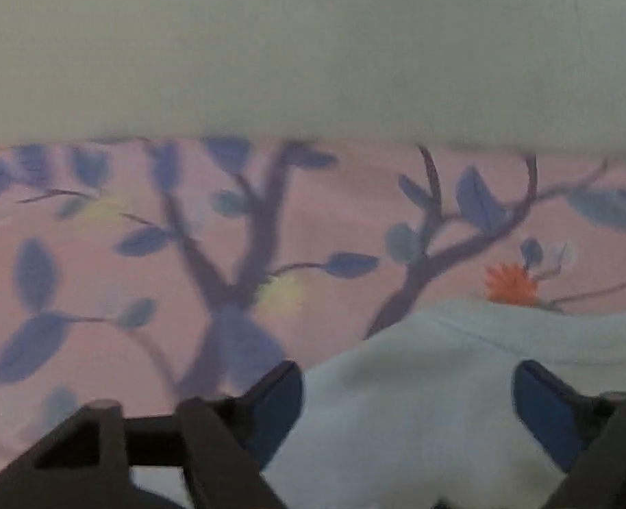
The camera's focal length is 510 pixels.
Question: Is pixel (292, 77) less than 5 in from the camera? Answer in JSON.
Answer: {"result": false}

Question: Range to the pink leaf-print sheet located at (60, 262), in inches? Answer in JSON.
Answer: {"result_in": 9.2}

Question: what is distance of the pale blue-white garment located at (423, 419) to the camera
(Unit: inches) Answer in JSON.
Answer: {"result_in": 6.6}

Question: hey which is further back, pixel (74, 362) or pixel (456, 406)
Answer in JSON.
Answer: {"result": "pixel (74, 362)"}

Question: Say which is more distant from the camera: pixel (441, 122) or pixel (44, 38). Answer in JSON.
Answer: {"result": "pixel (441, 122)"}

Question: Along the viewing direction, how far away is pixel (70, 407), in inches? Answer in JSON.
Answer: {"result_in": 7.4}

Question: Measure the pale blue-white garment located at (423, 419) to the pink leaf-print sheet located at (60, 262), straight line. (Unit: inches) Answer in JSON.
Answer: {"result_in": 7.2}

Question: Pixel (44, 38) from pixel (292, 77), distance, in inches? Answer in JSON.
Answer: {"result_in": 5.4}

